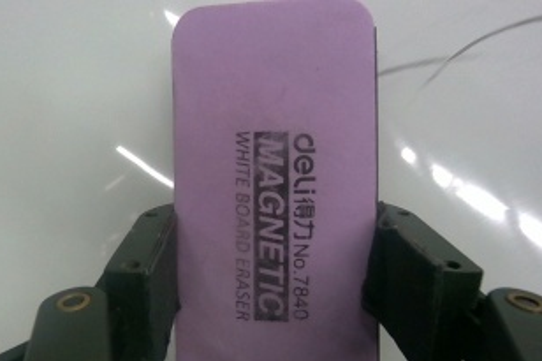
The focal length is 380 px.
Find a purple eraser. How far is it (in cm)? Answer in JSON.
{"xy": [273, 62], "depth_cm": 8.9}
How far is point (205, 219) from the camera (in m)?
0.094
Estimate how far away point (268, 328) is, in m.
0.096
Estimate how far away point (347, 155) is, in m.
0.091
